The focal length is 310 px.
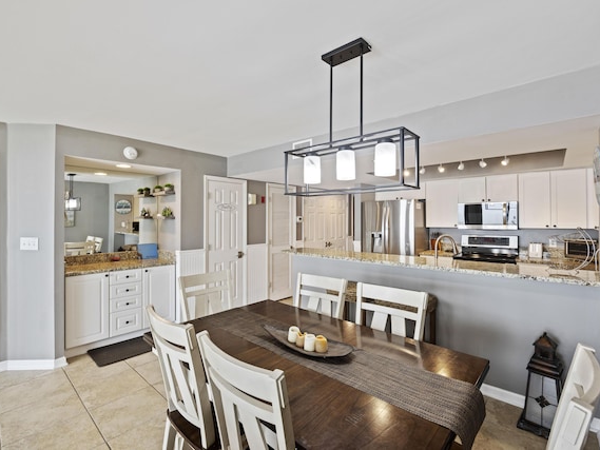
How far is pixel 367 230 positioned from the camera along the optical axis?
5548mm

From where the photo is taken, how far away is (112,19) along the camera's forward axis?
4.99 feet

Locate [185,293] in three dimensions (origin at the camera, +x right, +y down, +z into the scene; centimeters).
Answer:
(-92, 55, 253)

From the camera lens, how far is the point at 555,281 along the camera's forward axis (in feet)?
6.73

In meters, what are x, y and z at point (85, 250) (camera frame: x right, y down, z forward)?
(-2.88, 0.34, 4.29)

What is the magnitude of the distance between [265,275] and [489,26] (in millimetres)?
4354

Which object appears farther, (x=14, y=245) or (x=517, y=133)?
(x=14, y=245)

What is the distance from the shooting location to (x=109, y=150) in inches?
139

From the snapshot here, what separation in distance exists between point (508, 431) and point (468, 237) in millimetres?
3320

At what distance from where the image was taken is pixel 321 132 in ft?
10.9

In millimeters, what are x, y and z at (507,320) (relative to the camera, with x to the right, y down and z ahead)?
(1615, 746, 2409)

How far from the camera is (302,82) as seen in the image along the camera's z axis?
2.17 metres

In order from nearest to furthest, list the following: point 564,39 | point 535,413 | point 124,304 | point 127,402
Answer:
point 564,39
point 535,413
point 127,402
point 124,304

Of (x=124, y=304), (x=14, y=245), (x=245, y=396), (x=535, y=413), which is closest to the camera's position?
(x=245, y=396)

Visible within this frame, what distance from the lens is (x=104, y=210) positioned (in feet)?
15.5

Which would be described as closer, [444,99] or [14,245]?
[444,99]

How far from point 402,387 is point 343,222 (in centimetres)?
543

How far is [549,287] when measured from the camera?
223 cm

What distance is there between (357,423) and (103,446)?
1900 mm

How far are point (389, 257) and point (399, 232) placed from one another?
6.88ft

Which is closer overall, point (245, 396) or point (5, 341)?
point (245, 396)

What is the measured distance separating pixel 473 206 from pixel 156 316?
462 centimetres

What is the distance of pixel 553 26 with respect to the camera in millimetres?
1510
